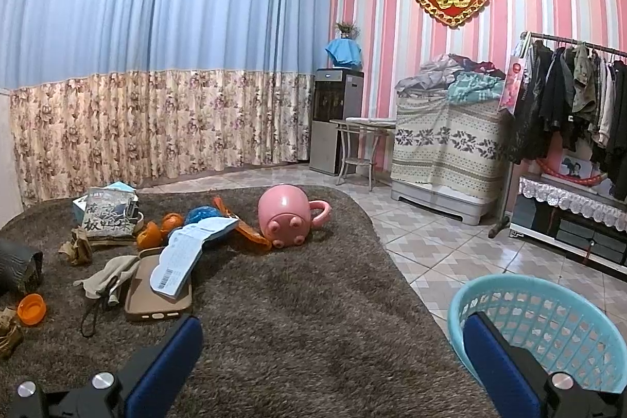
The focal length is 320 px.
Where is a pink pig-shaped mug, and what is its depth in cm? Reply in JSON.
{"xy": [285, 219], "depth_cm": 41.9}
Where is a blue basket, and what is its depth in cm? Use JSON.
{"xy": [540, 316], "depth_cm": 38.2}
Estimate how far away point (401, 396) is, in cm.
21.5
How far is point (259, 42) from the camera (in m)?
2.514
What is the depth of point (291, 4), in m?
2.547
